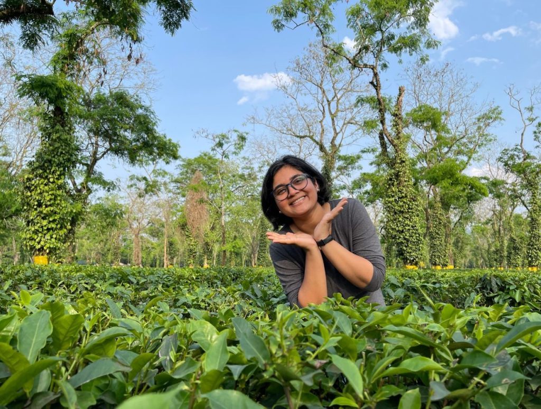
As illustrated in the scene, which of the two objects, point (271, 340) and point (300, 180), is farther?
point (300, 180)

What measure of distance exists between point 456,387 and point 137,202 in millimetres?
33679

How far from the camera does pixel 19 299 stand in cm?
144

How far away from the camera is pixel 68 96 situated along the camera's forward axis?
11.7 meters

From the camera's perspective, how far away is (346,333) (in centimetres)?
78

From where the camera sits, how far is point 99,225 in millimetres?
20844

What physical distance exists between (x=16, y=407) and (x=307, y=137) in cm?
2094

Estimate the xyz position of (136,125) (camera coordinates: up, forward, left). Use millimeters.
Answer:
(3563, 16312, 6066)

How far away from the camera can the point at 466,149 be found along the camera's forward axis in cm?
2334

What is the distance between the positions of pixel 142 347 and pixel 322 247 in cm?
132

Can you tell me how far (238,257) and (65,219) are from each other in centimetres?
3654

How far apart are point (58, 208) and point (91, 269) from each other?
752 centimetres

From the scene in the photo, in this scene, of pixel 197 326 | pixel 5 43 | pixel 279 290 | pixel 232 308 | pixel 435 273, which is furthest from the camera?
pixel 5 43

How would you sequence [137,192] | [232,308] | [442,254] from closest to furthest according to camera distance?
1. [232,308]
2. [442,254]
3. [137,192]

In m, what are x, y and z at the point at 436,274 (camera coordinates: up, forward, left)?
(-1.15, 5.96, -2.73)

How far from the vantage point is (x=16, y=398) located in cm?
56

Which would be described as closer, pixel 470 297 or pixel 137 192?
pixel 470 297

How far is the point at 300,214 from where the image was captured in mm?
2268

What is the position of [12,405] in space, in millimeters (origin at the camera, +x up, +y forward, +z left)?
(-310, 558, 397)

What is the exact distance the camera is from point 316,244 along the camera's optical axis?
6.66 ft

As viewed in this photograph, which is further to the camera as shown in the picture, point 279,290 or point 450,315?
point 279,290

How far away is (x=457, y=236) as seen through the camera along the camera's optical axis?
4069 cm

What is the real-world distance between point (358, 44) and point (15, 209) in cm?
1610
